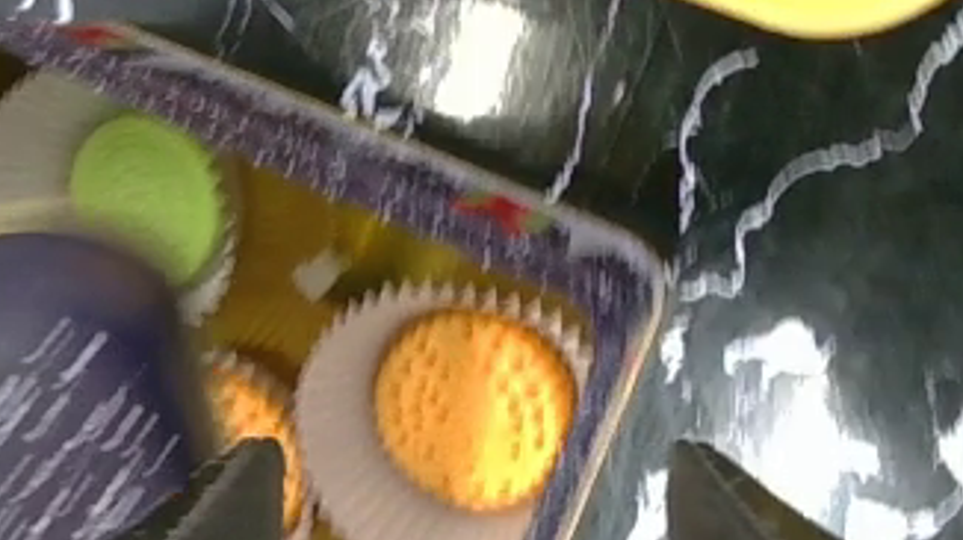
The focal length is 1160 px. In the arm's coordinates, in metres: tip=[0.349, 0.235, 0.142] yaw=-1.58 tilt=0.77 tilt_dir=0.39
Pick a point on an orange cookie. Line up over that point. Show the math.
Orange cookie: pixel (477, 393)
Where the gripper would land: (636, 340)
Offset right in the picture ≈ -0.042 m
Offset up in the picture ≈ -0.019 m
Picture right, in the arm's axes = (cos(yaw), sin(yaw)) = (cos(-1.58), sin(-1.58)) = (-0.009, -1.000)
Picture up, in the arm's axes = (-sin(yaw), cos(yaw)) = (1.000, -0.009)
Move = offset right × picture right + offset up × picture up = -0.042 × (-0.009, -1.000) + (-0.019) × (1.000, -0.009) = (-0.019, 0.042) m
Goal = tip + move = (0.349, 0.235) + (-0.019, 0.042) = (0.330, 0.277) m
Distance to move = √((-0.019)² + 0.042²) = 0.046 m
Already lined up (within 0.02 m)? 0.046 ≥ 0.02, so no
